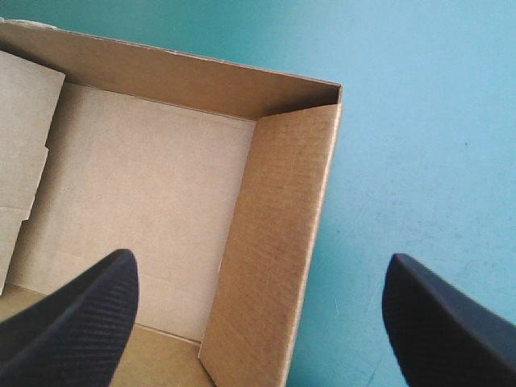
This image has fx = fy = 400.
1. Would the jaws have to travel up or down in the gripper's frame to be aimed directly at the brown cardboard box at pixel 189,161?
The gripper should go down.
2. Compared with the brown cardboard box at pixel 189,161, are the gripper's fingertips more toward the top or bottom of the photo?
The gripper's fingertips are closer to the bottom edge than the brown cardboard box at pixel 189,161.
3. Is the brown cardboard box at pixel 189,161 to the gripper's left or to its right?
Left, as far as I can tell.
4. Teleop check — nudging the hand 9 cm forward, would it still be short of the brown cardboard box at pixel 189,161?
yes
